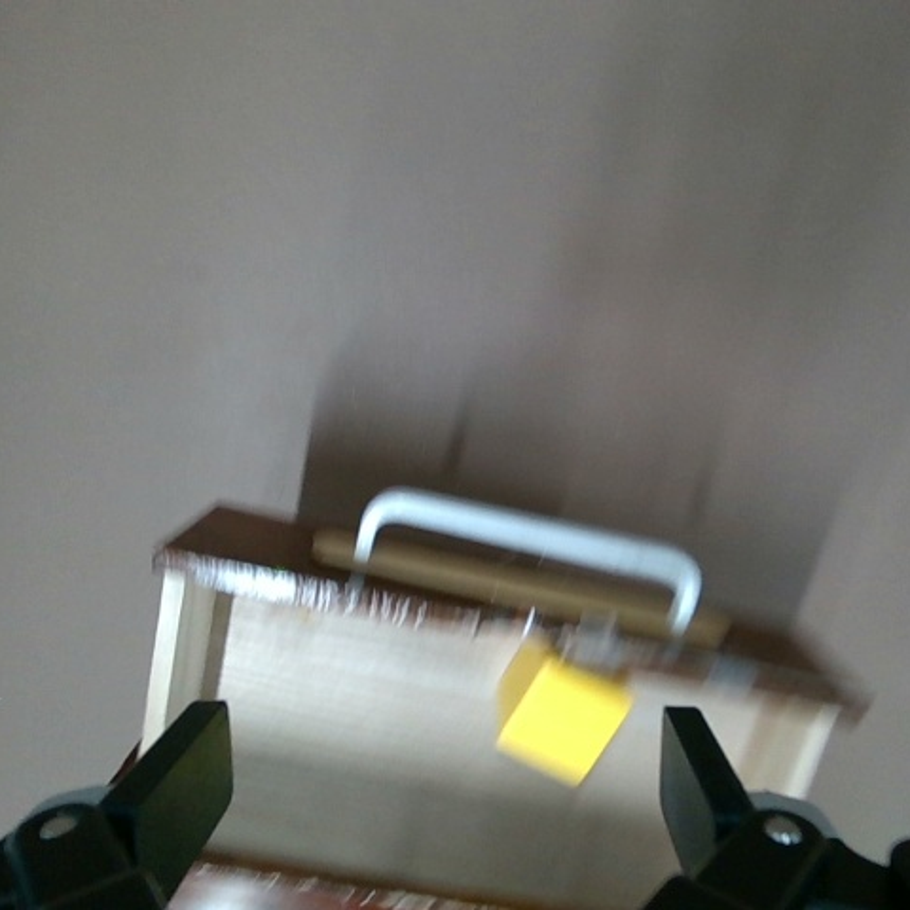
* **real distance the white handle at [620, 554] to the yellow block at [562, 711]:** 0.08 meters.
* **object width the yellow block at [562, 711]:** 0.06 meters.
